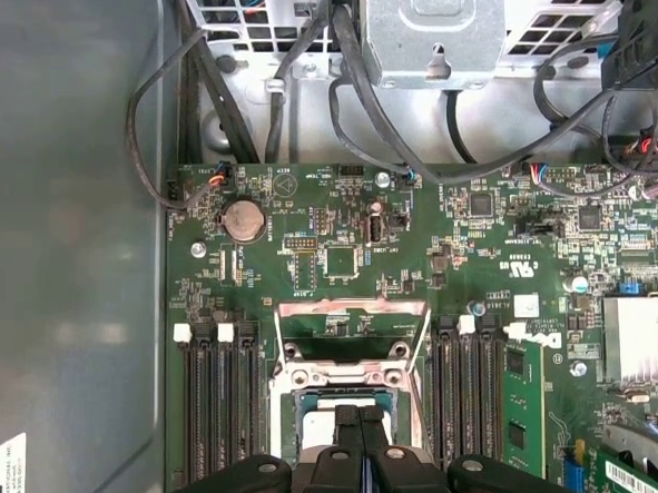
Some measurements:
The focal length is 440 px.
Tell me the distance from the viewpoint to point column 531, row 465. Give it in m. 0.195 m
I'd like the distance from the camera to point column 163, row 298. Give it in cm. 22.1 cm
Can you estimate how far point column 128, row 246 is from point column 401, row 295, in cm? 13.0 cm
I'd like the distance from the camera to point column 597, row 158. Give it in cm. 24.7 cm
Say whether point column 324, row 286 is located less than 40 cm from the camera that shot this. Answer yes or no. yes
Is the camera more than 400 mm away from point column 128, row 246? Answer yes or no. no
